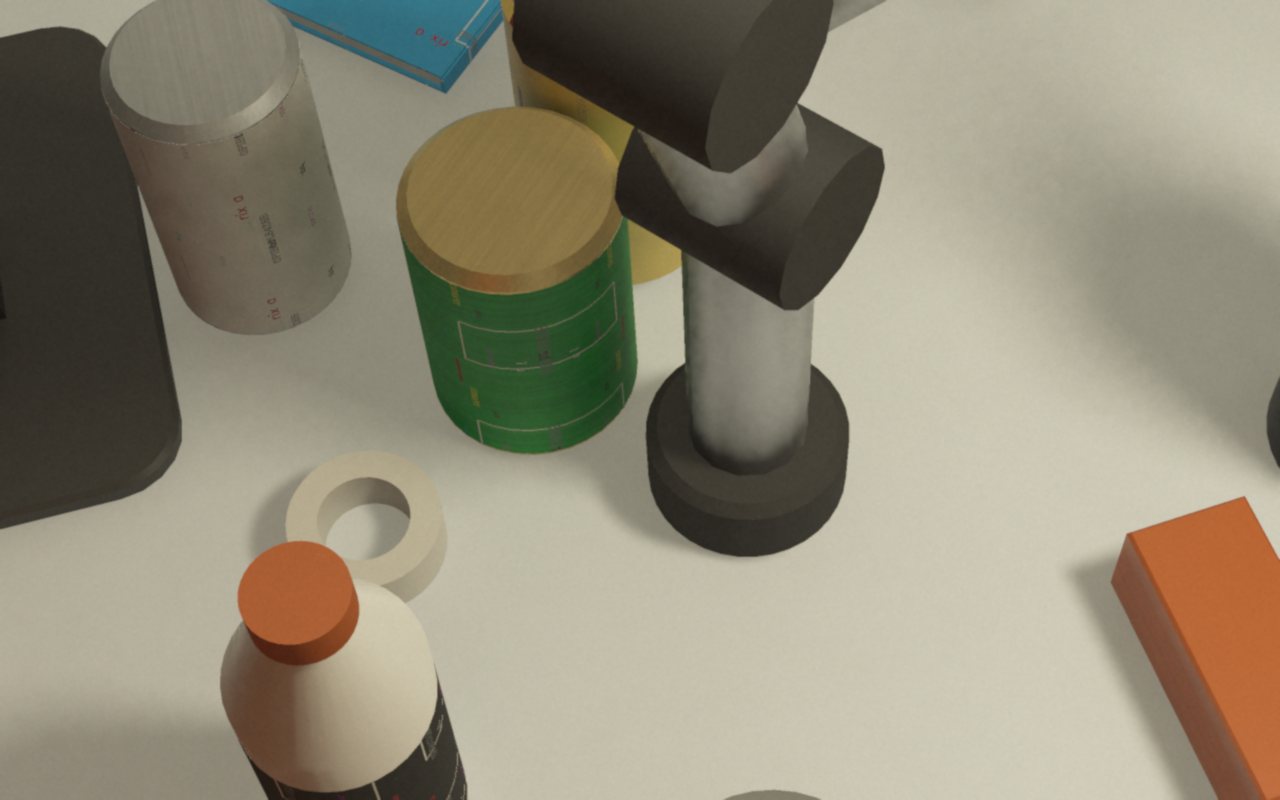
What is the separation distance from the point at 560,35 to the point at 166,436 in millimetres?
316

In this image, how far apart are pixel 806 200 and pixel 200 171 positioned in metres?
0.228

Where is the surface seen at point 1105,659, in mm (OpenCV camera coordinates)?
(154, 86, 728)

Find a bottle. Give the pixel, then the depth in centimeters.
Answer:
(335, 686), 58.4 centimeters

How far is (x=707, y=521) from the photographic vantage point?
0.733 m

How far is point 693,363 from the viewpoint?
68.8 cm

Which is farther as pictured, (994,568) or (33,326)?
(33,326)

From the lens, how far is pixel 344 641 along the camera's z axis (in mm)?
574

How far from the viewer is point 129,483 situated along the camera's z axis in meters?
0.767

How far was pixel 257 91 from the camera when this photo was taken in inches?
27.96

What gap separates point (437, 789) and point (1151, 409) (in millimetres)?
295

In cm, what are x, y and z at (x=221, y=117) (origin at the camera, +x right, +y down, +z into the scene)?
(-13.4, -9.1, 70.5)

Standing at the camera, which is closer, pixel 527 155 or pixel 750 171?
pixel 750 171

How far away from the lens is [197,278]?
778 mm

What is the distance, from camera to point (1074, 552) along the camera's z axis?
2.458ft

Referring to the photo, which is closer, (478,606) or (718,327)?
(718,327)

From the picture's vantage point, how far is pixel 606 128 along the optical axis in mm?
727

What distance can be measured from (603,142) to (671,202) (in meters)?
0.110
